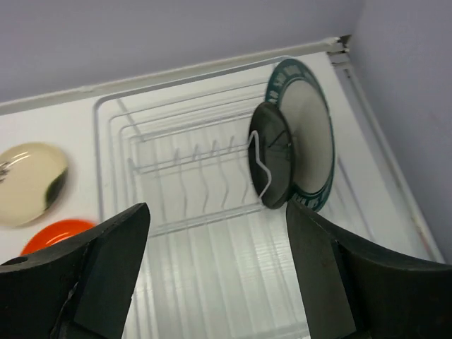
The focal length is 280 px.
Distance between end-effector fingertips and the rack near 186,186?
13 in in a straight line.

